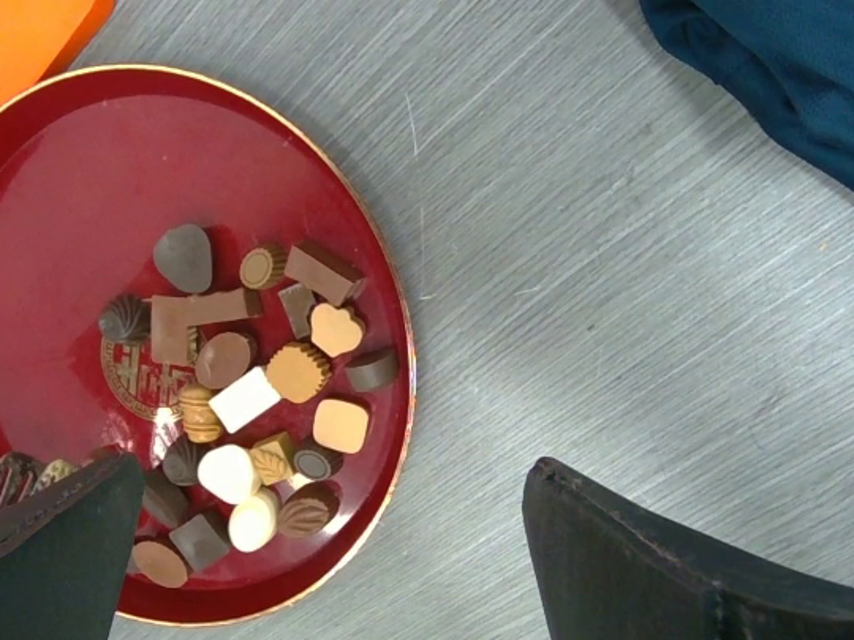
Splitting the image down the middle and listing items per half, on which half's list, left or right, does the cream oval candy at 228,478 not appear?
=> right
Pushing it toward the image centre, which direction does the red plate at 132,150 go: right or left?
=> right
